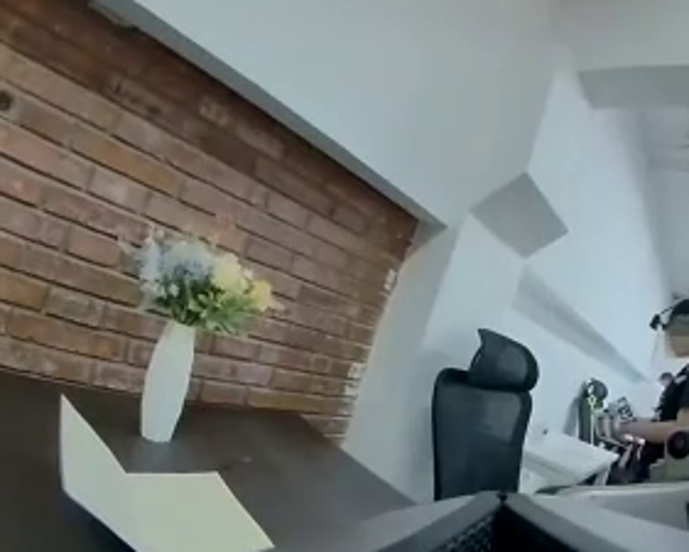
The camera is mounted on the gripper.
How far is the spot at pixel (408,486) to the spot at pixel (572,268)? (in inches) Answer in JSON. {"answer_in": 53.8}
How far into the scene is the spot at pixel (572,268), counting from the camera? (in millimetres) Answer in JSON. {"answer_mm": 1661}
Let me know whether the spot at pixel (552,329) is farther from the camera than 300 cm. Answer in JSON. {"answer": false}
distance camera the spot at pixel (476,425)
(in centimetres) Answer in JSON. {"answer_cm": 95.0}
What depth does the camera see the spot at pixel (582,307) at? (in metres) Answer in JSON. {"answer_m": 1.805}
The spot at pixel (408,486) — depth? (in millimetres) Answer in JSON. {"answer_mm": 1051}
